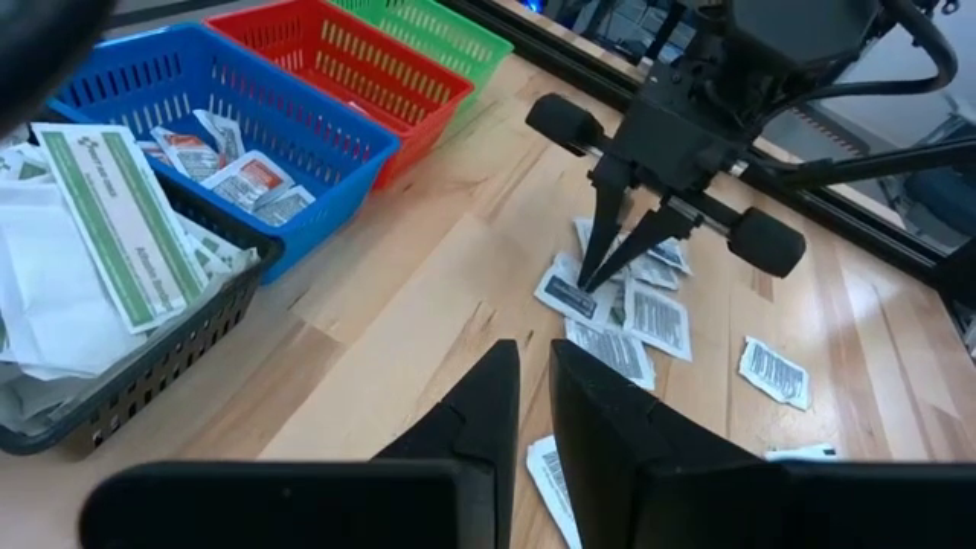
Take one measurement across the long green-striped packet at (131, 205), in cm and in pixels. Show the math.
Actual size ≈ 3.4 cm
Opposite edges: (80, 233), (161, 190)
Size in the image = √((161 - 80)² + (233 - 190)²) = 92 px
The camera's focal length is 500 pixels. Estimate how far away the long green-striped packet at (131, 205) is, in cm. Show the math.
Depth = focal length × actual size / size in the image = 500 × 3.4 / 92 = 18.5 cm
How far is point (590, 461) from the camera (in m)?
0.077
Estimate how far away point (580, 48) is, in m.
0.642
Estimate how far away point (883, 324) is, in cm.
47.5
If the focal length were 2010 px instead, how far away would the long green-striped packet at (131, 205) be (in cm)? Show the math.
Depth = focal length × actual size / size in the image = 2010 × 3.4 / 92 = 74.3 cm
